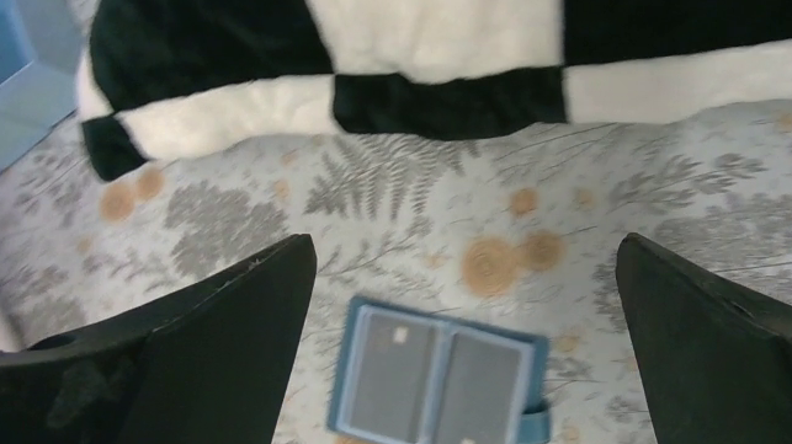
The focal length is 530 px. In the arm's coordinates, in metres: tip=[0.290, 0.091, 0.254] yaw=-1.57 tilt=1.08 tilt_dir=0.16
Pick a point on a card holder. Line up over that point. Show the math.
Card holder: pixel (440, 376)
Where the gripper would land: (563, 264)
Gap right in the picture ≈ -0.090 m
Gap up in the picture ≈ -0.080 m
Picture right, in the arm's axes = (cos(yaw), sin(yaw)) = (cos(-1.57), sin(-1.57)) = (0.001, -1.000)
Picture up, in the arm's axes = (-sin(yaw), cos(yaw)) = (1.000, 0.001)
Move = gap right × picture right + gap up × picture up = -0.090 × (0.001, -1.000) + (-0.080) × (1.000, 0.001) = (-0.080, 0.090) m
Goal = tip + move = (0.290, 0.091) + (-0.080, 0.090) = (0.210, 0.181) m
Length of the move = √((-0.080)² + 0.090²) = 0.120 m
Lined up already (within 0.02 m)? 0.120 ≥ 0.02, so no
